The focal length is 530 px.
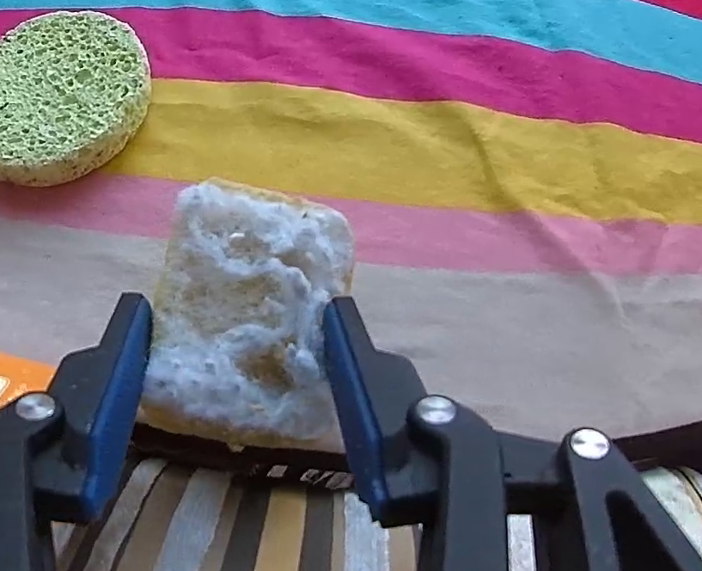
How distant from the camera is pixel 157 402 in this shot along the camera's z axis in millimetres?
109

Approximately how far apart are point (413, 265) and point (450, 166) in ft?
0.14

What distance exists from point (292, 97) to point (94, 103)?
7.3 centimetres

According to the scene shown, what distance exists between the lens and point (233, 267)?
119 mm

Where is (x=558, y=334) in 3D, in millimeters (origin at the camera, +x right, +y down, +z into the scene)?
(71, 19, 170)

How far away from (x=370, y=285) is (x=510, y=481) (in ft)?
0.32

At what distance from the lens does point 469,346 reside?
0.541 feet

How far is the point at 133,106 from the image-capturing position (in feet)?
0.53

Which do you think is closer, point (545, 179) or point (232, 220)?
point (232, 220)

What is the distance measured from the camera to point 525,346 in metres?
0.17

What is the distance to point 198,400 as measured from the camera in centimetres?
11.0

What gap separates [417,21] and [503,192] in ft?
0.29

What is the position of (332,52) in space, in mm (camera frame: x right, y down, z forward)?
(-5, -93, 198)

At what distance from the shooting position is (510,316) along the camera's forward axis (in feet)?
0.56

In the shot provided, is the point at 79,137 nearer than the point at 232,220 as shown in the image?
No

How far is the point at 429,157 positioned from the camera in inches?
7.33

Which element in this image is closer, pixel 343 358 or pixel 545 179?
pixel 343 358

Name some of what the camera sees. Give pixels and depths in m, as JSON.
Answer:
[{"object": "yellow sponge", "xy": [252, 287], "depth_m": 0.119}]
